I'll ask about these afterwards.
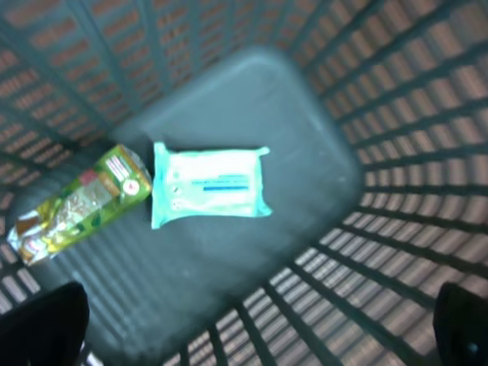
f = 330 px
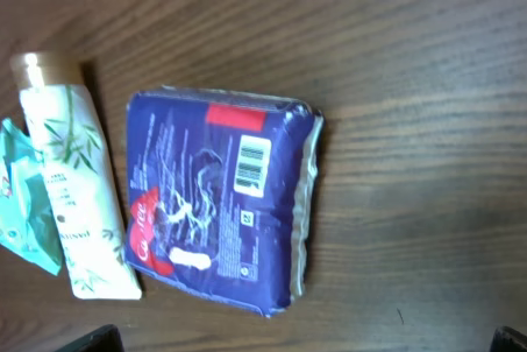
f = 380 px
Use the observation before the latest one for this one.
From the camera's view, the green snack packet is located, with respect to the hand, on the left.
